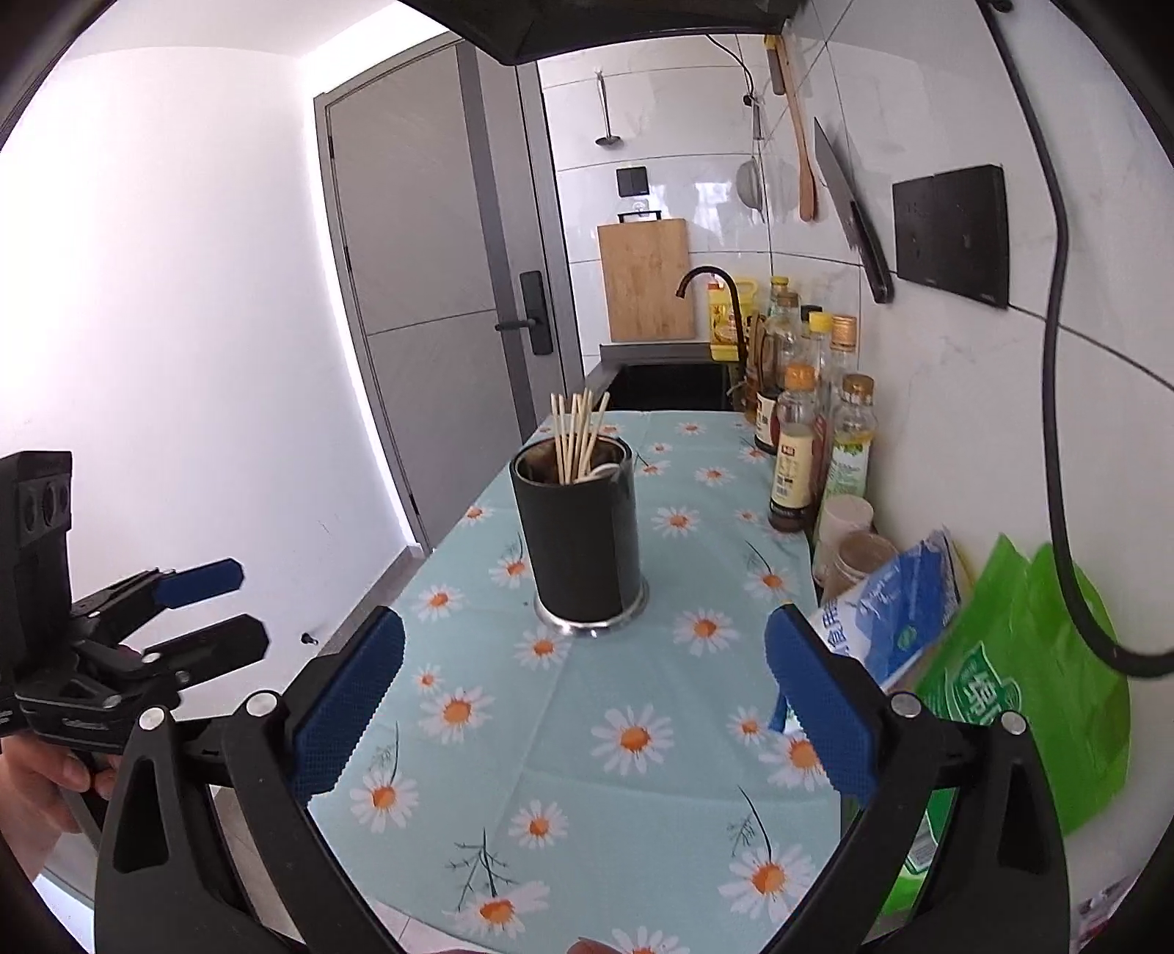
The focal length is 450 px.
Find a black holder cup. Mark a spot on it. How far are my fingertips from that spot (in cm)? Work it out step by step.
Where the fingertips would meet: at (585, 612), depth: about 12.9 cm
Black holder cup: at (580, 528), depth: about 36.3 cm
Ahead = object depth - fingertip depth = 36.3 - 12.9 = 23.4 cm
Right of the fingertips: about -0.2 cm
Down from the fingertips: about -0.4 cm
Total distance = sqrt(ahead^2 + right^2 + down^2) = sqrt(23.4^2 + (-0.2)^2 + (-0.4)^2) = 23.4 cm
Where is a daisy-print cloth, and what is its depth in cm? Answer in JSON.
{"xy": [540, 789], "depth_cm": 27.9}
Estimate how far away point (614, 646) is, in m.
0.399
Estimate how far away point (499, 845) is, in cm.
23.8
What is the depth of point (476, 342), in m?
1.469
